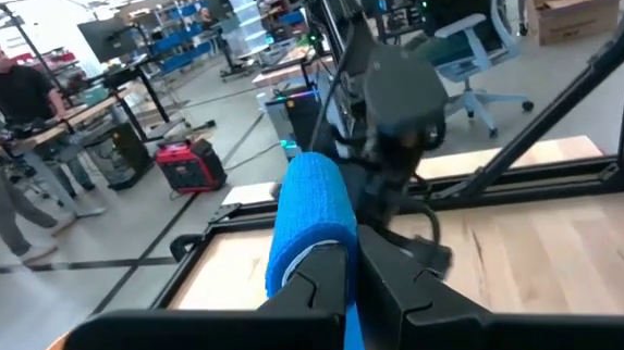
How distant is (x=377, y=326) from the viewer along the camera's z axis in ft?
0.244

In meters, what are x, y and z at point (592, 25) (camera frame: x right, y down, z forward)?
(2.467, -1.315, 3.071)

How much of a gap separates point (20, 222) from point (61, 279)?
141.2cm

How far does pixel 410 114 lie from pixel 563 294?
0.323 m

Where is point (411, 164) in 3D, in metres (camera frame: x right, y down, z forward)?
(0.086, -0.009, 0.307)

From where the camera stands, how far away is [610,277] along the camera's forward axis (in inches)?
15.96

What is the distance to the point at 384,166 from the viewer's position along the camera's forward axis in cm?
30.2

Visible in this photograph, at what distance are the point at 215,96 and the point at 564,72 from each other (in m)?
4.216

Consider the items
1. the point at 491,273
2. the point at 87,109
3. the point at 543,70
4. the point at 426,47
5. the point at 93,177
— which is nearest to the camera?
the point at 491,273

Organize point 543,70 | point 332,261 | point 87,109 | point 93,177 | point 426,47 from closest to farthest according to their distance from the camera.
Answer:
point 332,261 → point 426,47 → point 543,70 → point 87,109 → point 93,177

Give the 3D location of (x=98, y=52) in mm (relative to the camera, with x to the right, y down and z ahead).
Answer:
(-2339, -1342, 3878)

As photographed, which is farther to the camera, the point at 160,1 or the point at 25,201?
the point at 160,1

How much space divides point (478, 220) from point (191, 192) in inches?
111.16

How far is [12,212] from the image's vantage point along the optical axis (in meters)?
2.940

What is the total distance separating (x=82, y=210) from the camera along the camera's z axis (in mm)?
3457

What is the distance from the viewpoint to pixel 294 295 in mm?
63

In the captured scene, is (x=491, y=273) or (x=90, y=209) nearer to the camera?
(x=491, y=273)

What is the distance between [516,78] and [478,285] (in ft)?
9.532

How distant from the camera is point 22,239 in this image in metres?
2.983

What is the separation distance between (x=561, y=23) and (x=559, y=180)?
11.232 feet

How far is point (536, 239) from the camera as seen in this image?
48.6 cm

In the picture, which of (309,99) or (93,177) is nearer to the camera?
(309,99)

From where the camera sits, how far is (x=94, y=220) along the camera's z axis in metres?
3.229
